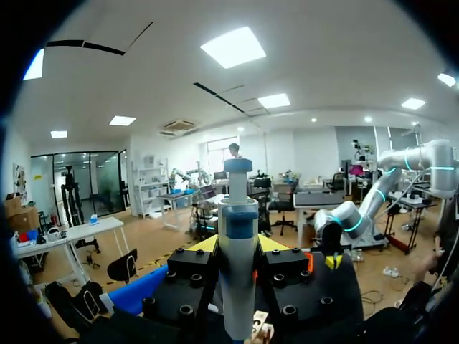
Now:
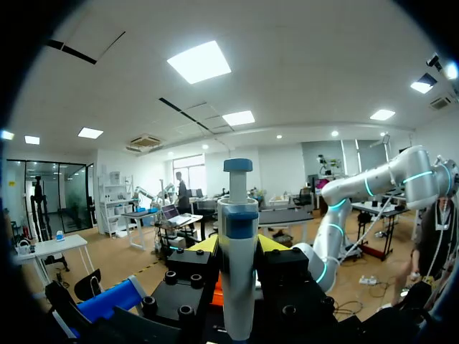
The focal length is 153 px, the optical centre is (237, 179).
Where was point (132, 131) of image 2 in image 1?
[165, 116]
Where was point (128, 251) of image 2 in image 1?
[161, 232]
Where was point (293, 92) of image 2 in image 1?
[327, 76]
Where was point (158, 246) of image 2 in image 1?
[193, 226]
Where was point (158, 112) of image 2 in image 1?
[192, 96]
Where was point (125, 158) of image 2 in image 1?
[159, 142]
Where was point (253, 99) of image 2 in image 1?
[287, 83]
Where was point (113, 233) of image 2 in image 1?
[147, 214]
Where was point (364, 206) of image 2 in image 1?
[394, 195]
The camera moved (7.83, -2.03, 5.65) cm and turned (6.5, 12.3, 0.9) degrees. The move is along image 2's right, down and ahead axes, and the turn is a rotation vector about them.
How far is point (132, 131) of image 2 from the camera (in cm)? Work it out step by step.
Same point in image 1: (165, 116)
Lens distortion: too large to triangulate
Depth ≈ 278.5 cm
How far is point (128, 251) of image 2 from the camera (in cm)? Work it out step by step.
Same point in image 1: (161, 232)
Lens distortion: too large to triangulate
Depth ≈ 226.3 cm
